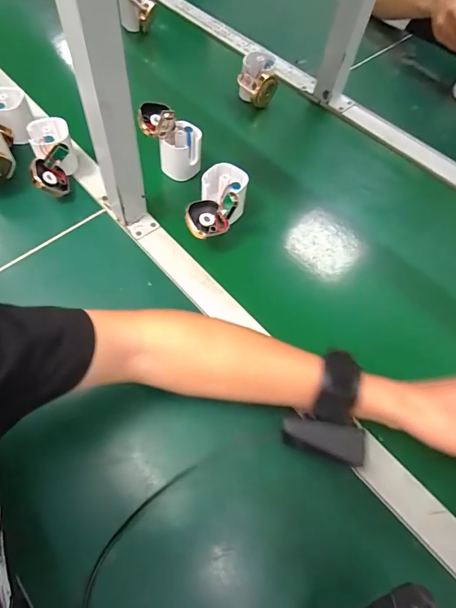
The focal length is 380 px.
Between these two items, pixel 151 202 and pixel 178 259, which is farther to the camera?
pixel 151 202

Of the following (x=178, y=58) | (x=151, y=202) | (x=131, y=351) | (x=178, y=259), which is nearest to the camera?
(x=131, y=351)

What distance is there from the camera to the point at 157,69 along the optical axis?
843 millimetres

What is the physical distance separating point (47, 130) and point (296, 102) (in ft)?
1.47

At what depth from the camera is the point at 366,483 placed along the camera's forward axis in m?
0.39

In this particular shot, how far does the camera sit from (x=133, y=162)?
18.43 inches

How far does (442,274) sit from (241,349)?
1.380 feet

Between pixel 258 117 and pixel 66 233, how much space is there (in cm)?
41.5

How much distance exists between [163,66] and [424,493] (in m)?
0.92

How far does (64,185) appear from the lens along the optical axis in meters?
0.53

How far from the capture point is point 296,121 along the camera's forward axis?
2.268 feet

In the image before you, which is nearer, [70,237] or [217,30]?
[70,237]

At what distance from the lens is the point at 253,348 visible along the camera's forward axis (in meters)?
0.34

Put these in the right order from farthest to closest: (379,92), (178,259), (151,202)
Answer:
(379,92)
(151,202)
(178,259)

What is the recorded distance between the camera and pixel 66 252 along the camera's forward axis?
1.654ft

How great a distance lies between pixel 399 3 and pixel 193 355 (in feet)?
2.96

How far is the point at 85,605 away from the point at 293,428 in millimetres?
235

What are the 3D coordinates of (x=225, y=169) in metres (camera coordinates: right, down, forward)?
(-0.006, -0.186, 0.511)

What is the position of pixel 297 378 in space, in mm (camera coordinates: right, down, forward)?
(59, 63, 339)

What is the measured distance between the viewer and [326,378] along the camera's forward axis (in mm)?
342

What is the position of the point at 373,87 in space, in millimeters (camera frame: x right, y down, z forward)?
(279, -425, 744)

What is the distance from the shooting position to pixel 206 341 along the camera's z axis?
0.34m
